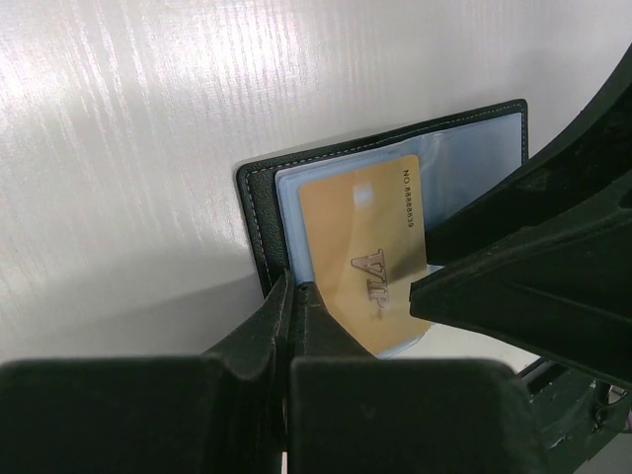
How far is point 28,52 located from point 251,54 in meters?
0.06

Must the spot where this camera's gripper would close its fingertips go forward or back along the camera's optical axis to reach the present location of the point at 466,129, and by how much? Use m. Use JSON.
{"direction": "forward", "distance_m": 0.030}

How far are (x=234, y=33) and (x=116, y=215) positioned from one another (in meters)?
0.07

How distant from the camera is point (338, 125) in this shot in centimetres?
15.2

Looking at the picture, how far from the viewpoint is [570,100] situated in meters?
0.22

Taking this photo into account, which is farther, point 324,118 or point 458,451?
point 324,118

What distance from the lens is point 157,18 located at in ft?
0.37

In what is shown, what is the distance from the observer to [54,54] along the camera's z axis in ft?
0.34

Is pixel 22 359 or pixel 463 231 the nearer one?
pixel 22 359

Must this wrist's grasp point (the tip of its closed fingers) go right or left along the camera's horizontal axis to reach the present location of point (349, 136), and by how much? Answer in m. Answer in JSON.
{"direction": "right", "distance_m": 0.019}

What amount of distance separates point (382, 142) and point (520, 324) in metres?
0.09

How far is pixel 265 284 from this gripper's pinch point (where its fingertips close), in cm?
1.4

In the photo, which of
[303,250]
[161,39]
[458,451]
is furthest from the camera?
[303,250]

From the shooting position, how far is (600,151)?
5.41 inches

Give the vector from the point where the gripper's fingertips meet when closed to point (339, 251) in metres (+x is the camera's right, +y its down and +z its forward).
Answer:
(0.015, -0.015, 0.005)

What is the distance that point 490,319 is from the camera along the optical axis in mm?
140

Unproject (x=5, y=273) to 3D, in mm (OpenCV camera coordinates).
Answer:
(-90, 9, 110)

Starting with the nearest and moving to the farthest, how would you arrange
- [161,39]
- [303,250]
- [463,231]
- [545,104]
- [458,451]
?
[458,451] → [161,39] → [303,250] → [463,231] → [545,104]

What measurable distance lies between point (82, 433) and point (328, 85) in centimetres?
14.0

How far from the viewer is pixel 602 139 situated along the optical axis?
13.5 cm

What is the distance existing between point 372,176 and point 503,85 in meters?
0.10

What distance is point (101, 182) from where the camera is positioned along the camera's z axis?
0.383ft

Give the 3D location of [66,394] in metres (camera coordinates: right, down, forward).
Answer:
(-0.021, 0.013, 0.032)

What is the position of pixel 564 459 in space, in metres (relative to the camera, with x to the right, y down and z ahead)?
(0.214, 0.189, 0.332)

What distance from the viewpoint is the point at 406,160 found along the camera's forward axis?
0.16 m

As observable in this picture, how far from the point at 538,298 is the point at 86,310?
14.9cm

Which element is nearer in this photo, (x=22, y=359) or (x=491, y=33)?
(x=22, y=359)
